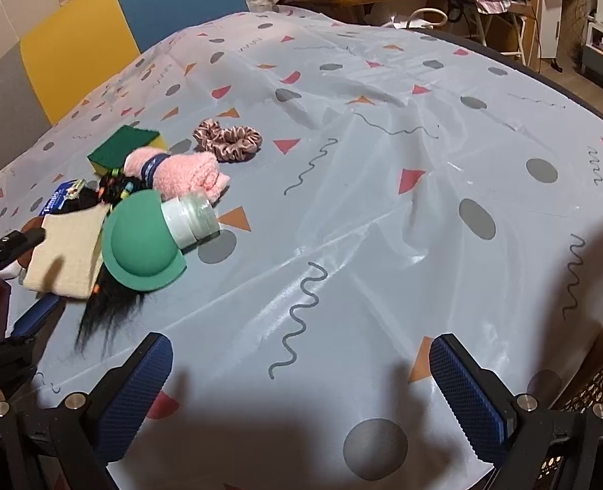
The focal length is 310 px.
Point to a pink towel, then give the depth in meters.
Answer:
(182, 175), 0.226 meters

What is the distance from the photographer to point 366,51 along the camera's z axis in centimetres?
38.9

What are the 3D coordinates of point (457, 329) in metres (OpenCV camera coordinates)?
(0.083, 0.045, 0.144)

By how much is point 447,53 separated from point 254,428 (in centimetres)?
51.5

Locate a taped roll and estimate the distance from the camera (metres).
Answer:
[192, 220], 0.202 metres

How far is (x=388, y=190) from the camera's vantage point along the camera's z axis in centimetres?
21.4

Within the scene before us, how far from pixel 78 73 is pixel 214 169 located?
90.7 cm

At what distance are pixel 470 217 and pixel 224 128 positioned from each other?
26.9cm

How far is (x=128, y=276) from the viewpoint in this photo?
0.625 feet

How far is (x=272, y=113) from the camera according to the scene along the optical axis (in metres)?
0.316

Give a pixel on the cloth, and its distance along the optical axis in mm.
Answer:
(64, 258), 210 mm

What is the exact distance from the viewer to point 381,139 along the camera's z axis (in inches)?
9.97

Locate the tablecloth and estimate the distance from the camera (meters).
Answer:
(403, 195), 0.208 meters

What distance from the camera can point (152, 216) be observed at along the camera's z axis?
19.5cm

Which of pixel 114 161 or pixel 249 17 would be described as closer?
pixel 114 161

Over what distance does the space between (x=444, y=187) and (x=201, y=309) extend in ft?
0.613

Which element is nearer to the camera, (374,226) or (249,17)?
(374,226)

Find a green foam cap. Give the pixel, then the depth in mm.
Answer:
[142,251], 188 mm

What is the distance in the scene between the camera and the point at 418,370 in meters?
0.137

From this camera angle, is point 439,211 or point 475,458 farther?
point 439,211

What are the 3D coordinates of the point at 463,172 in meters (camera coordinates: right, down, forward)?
(0.125, -0.056, 0.211)

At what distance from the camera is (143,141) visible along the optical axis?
0.302m

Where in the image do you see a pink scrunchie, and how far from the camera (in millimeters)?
(228, 138), 284 millimeters
